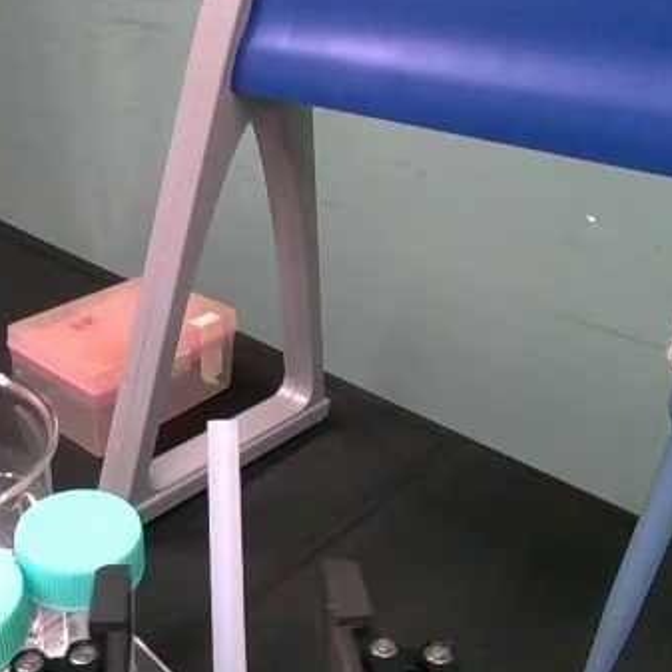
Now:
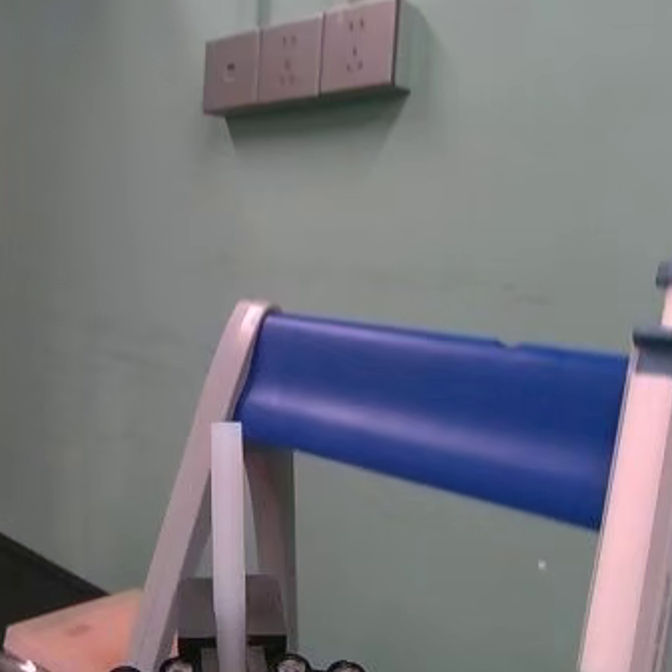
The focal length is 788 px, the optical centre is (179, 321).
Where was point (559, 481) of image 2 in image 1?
[667, 122]
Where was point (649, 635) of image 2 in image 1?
out of view
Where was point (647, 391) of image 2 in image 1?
out of view
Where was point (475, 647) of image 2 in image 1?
[509, 307]
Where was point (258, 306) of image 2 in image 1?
out of view
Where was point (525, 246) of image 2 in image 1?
out of view
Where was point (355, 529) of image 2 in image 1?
[386, 194]
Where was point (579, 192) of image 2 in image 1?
out of view
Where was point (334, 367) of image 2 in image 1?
out of view
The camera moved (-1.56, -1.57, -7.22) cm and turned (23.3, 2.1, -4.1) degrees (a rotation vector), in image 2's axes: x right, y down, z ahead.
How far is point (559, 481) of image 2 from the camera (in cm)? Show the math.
Same point in image 1: (667, 122)
Lens distortion: small
With the camera's turn undone = (667, 122) rotated by (-23.3, -2.1, 4.1) degrees = (625, 482)
Parallax in x = 625 - 559 = 66 px
Pixels from centre = 625 - 179 = 446 px
Depth = (focal length * move right - pixels from centre * move ahead) / parallax = (788 * (-1.56) - 446 * (-7.22)) / 66 = (-1229.28 - (-3220.12)) / 66 = 1990.84 / 66 = 30.2 cm
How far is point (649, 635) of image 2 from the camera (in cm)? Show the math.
Same point in image 1: out of view, so can't triangulate
Estimated depth ≈ 24.5 cm
